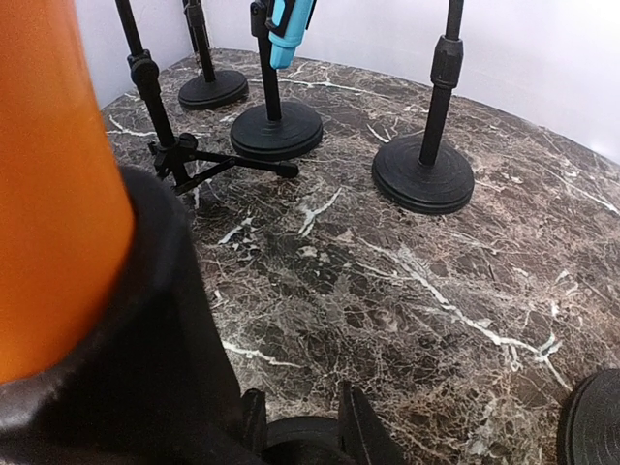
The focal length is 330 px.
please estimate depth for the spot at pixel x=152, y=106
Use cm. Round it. ~24 cm
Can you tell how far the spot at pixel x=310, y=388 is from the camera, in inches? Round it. ~8 in
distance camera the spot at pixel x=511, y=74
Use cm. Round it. ~40 cm
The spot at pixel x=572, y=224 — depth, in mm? ~278 mm
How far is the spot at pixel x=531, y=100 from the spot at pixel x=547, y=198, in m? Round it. ~0.22 m
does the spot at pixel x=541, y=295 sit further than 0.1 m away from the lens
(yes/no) yes
